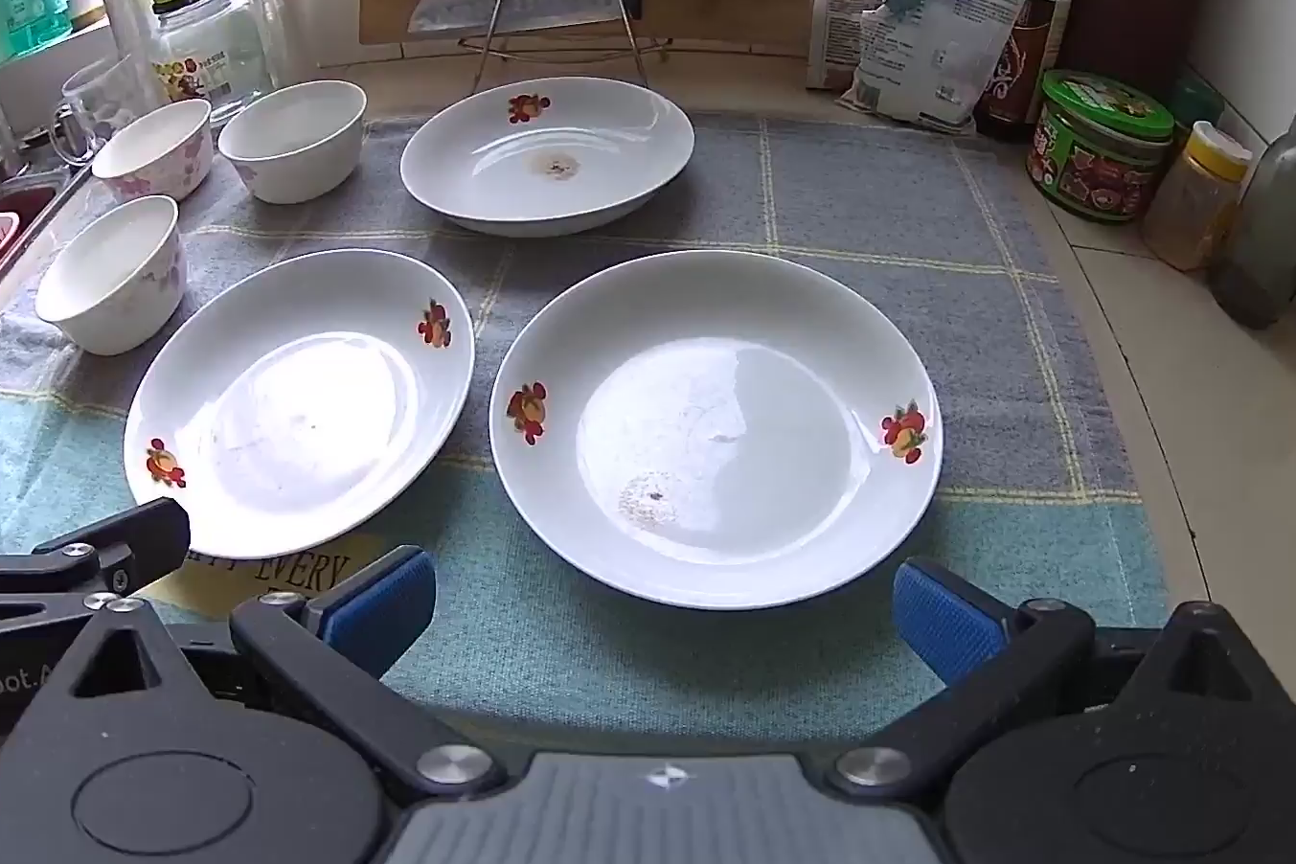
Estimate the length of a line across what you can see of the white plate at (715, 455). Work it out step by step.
Actual size ≈ 18.1 cm
Edges: (489, 429), (939, 429)
Size in the image = 939 - 489 = 450 px
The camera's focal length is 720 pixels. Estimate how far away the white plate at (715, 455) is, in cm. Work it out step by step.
Depth = focal length × actual size / size in the image = 720 × 18.1 / 450 = 29.0 cm
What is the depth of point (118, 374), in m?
0.332
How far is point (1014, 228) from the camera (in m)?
0.419
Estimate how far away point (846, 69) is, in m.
0.520
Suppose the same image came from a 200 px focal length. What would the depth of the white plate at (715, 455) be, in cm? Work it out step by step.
Depth = focal length × actual size / size in the image = 200 × 18.1 / 450 = 8.0 cm
